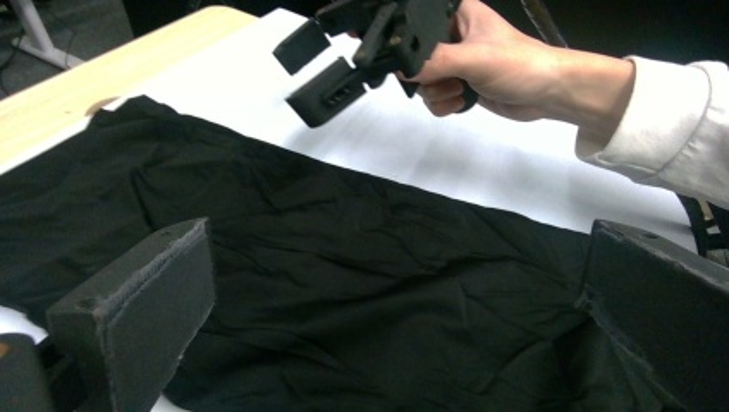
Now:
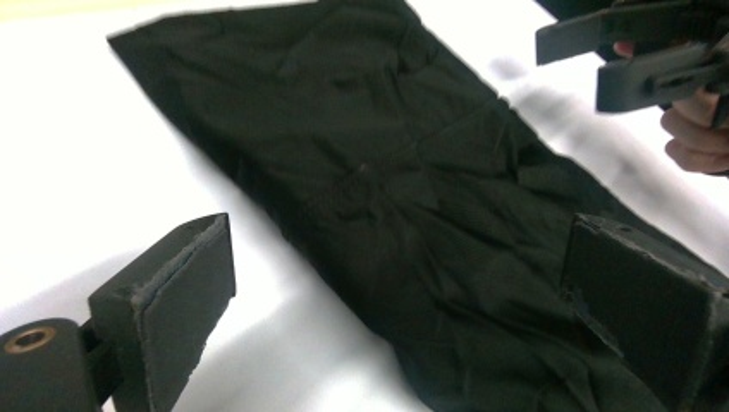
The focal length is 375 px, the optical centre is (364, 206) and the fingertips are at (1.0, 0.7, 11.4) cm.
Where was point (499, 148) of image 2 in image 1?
[250, 188]
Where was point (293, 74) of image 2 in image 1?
[61, 206]
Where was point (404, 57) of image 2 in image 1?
[164, 146]
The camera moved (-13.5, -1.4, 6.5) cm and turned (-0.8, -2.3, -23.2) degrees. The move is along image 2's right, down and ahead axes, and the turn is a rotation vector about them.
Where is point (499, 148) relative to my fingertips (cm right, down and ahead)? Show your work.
Same point in image 1: (250, 188)
Lens distortion: small
Corrected for the turn = (250, 188) rotated by (0.8, 2.3, 23.2) degrees = (283, 143)
Parallax in x = 283 - 499 = -216 px
Pixels from centre = 283 - 364 = -81 px
Depth = (focal length × move right - pixels from centre × move ahead) / parallax = (375 × (-13.5) - (-81) × 6.5) / (-216) = (-5062.5 - (-526.5)) / (-216) = -4536 / (-216) = 21.0 cm
Right of the camera = (x - centre x) × depth / focal length = (499 - 364) × 21.0 / 375 = 7.6 cm
Down from the camera = (y - centre y) × depth / focal length = (148 - 206) × 21.0 / 375 = -3.2 cm
Offset = (right, down, depth) - fingertips = (7.6, -3.2, 21.0) - (1.0, 0.7, 11.4) = (6.6, -3.9, 9.6) cm
Between the fingers? no
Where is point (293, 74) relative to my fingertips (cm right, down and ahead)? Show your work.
Same point in image 1: (61, 206)
Lens distortion: small
Corrected for the turn = (61, 206) rotated by (0.8, 2.3, 23.2) degrees = (109, 88)
Parallax in x = 109 - 293 = -184 px
Pixels from centre = 109 - 364 = -255 px
Depth = (focal length × move right - pixels from centre × move ahead) / parallax = (375 × (-13.5) - (-255) × 6.5) / (-184) = (-5062.5 - (-1657.5)) / (-184) = -3405 / (-184) = 18.5 cm
Right of the camera = (x - centre x) × depth / focal length = (293 - 364) × 18.5 / 375 = -3.5 cm
Down from the camera = (y - centre y) × depth / focal length = (74 - 206) × 18.5 / 375 = -6.5 cm
Offset = (right, down, depth) - fingertips = (-3.5, -6.5, 18.5) - (1.0, 0.7, 11.4) = (-4.5, -7.2, 7.1) cm
Between the fingers? no
